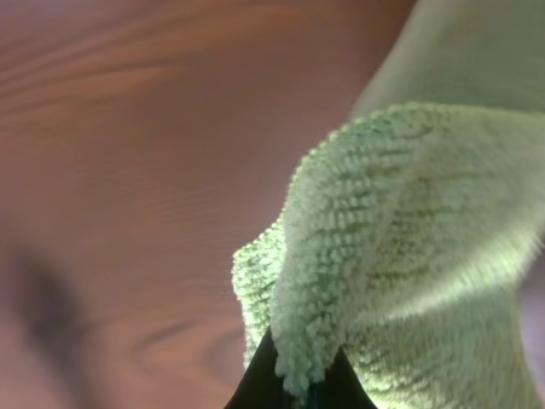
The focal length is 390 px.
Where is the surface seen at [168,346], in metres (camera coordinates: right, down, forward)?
(-0.089, 0.123, 0.342)

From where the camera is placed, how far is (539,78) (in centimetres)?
14.0

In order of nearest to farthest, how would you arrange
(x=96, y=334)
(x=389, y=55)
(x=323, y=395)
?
(x=323, y=395)
(x=389, y=55)
(x=96, y=334)

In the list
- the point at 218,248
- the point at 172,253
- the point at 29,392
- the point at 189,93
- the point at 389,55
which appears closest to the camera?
the point at 389,55

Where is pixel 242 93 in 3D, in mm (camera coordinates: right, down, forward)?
(-17, -64, 228)

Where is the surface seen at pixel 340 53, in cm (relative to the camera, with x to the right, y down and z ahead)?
(3.4, -7.5, 19.3)

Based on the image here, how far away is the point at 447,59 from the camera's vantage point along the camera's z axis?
0.506ft

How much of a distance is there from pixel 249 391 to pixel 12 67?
1.193ft

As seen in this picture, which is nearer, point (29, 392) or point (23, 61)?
point (23, 61)

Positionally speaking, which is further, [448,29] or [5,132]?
[5,132]

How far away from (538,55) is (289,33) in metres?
0.115

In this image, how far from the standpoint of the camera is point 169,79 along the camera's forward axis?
0.823 ft

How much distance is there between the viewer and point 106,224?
0.330 meters

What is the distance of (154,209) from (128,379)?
202 mm

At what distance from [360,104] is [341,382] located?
0.496 feet

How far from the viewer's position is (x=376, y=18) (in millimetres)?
179

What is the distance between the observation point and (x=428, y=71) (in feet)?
0.521

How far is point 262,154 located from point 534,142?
139 mm

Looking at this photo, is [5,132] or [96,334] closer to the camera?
[5,132]

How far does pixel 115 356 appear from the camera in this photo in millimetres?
391

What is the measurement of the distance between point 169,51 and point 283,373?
8.86 inches

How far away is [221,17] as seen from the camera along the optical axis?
0.219m

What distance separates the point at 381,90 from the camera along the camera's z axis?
17.6 centimetres
